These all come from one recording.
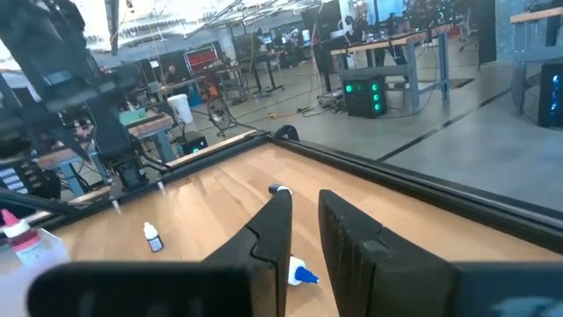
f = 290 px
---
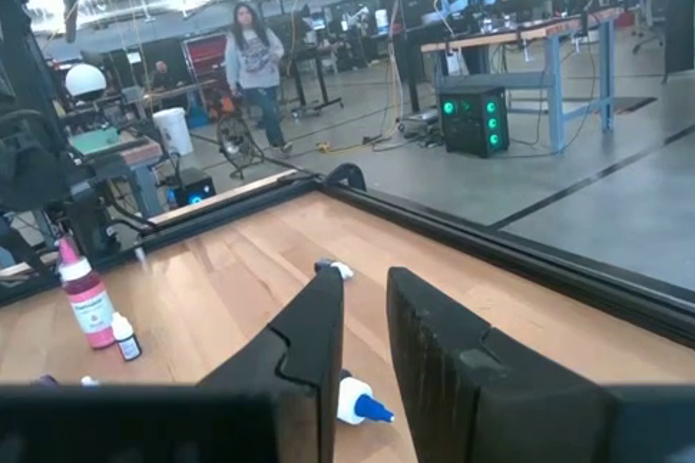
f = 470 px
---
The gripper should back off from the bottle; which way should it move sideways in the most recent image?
right

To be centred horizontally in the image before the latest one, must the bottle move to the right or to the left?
right

